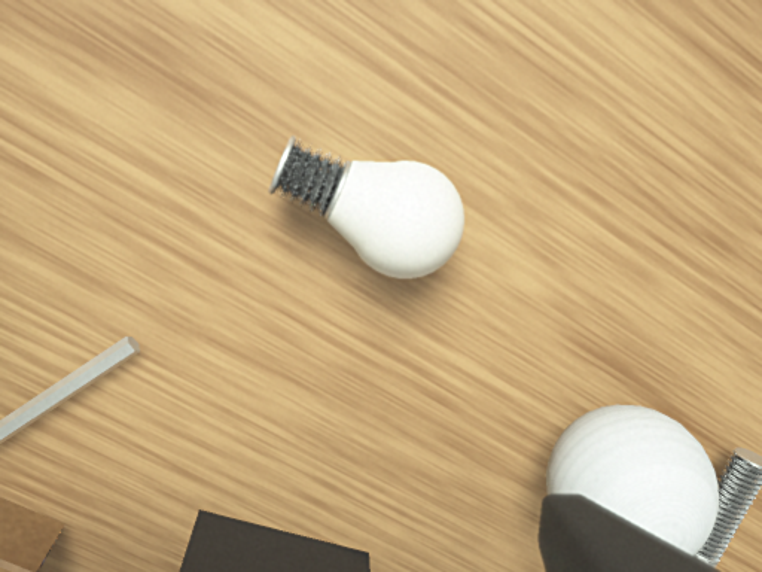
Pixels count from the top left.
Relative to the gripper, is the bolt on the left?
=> No.
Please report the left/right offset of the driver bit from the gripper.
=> 5.8 cm to the left.
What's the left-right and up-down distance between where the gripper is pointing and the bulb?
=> 1.8 cm to the right; 3.1 cm up.
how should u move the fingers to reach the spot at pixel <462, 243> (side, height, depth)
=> 3.9 cm to the right; 1.7 cm up; 8.1 cm forward.
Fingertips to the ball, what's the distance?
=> 9.3 cm.
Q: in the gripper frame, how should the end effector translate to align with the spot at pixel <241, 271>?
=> 1.5 cm to the left; 1.1 cm up.
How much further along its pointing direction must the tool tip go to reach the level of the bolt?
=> 7.1 cm.
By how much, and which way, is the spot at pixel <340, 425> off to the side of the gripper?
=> 0.8 cm to the right.
